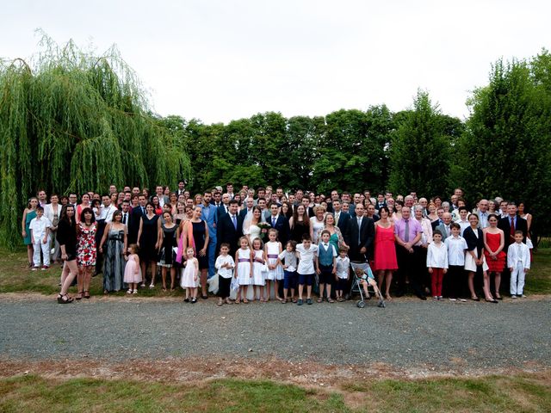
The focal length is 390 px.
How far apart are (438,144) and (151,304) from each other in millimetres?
13333

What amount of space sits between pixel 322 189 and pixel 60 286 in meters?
22.8

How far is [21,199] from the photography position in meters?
11.3

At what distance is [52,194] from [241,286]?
6.81 metres

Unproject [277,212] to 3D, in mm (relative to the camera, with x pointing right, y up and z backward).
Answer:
(50, -130, -9055)

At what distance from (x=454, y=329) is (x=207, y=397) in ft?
14.4

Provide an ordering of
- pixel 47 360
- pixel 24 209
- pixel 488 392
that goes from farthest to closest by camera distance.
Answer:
pixel 24 209, pixel 47 360, pixel 488 392

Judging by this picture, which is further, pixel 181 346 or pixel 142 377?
pixel 181 346

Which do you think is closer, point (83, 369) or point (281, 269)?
point (83, 369)

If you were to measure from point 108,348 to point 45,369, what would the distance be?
2.80 feet

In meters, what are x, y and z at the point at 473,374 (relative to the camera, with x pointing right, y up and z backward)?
(2.46, -2.09, -4.85)

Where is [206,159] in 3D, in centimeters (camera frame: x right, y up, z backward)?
(-578, 391, -3259)

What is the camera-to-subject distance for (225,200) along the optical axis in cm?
952

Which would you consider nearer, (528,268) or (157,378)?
(157,378)

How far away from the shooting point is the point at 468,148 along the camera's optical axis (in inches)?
536

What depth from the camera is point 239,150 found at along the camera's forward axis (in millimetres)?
31734

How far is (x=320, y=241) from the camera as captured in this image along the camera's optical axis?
845 cm

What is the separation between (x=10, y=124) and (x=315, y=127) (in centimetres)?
2419

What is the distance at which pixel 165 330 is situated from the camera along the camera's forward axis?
6320 mm

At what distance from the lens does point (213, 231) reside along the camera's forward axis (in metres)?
9.55

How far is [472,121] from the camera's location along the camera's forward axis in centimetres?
1377

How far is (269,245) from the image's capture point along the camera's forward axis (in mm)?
8617

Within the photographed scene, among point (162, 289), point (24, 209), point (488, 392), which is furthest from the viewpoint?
point (24, 209)
